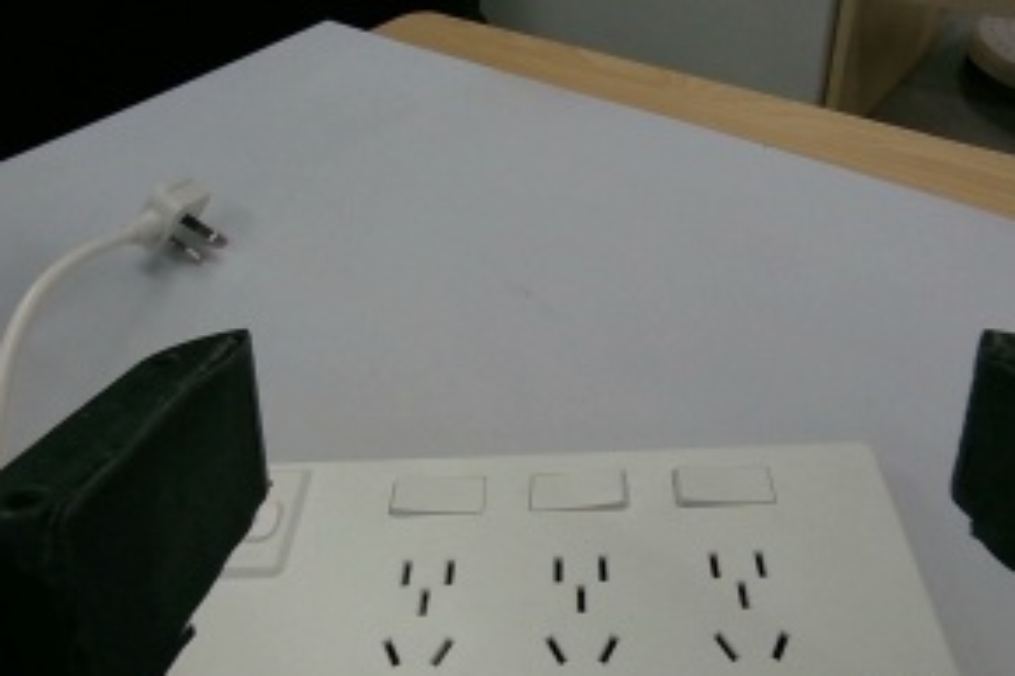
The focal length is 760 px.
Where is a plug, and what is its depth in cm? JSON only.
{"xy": [169, 225], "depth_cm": 37.3}
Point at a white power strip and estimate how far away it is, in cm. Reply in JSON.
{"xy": [638, 586], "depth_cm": 20.9}
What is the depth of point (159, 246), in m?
0.380
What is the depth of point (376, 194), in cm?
42.5
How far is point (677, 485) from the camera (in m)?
0.231
